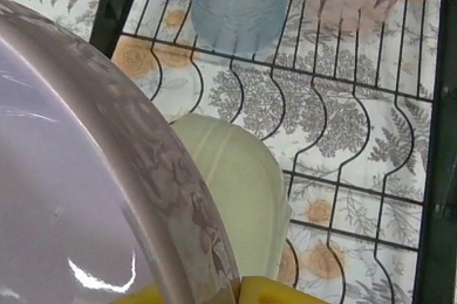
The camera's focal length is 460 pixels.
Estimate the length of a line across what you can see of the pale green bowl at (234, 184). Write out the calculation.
Actual size ≈ 8.5 cm
Edges: (212, 117), (279, 262)
Apparent size = √((279 - 212)² + (262 - 117)²) = 160 px
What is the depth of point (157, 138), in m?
0.080
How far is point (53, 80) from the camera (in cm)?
6.4
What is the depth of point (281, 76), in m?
0.417
